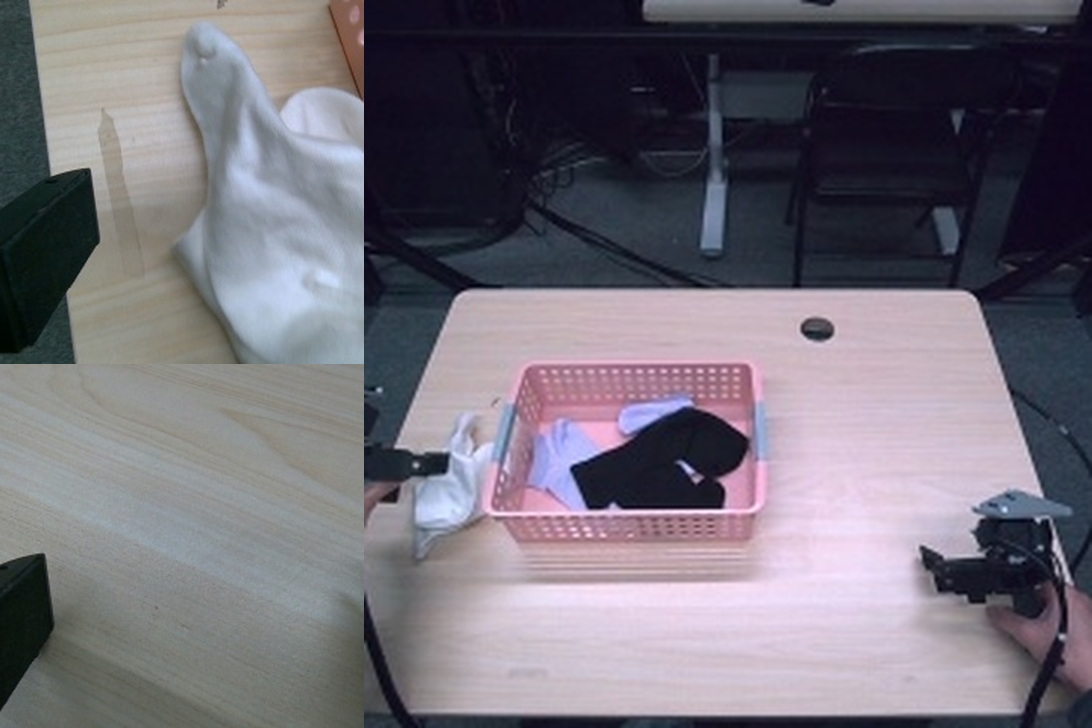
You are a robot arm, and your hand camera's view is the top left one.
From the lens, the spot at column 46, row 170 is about 850 mm away.
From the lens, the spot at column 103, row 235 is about 170 mm away.
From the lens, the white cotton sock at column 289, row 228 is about 154 mm away.
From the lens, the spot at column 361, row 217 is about 146 mm away.
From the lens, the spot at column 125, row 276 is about 165 mm away.
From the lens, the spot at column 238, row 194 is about 157 mm away.
